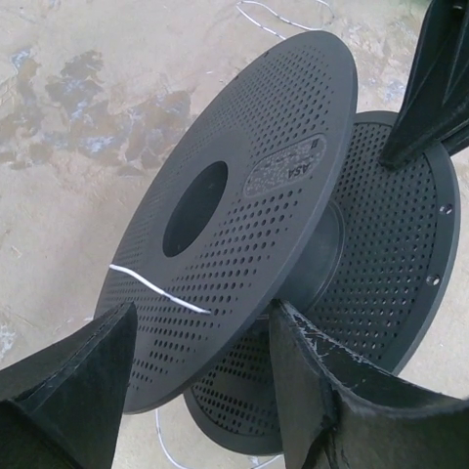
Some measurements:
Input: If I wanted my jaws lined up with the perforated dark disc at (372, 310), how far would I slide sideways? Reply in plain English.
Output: The sideways correction needed to align the end effector with the perforated dark disc at (372, 310) is 0.07m to the right.
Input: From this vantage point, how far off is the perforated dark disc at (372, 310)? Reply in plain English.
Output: From the lens, the perforated dark disc at (372, 310) is about 0.17m away.
